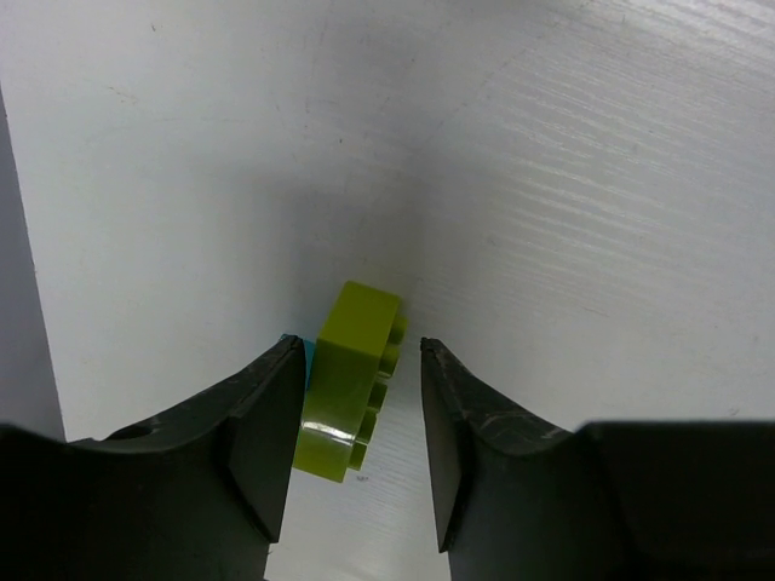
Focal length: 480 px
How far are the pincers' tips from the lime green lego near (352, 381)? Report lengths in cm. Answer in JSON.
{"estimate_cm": 1.3}

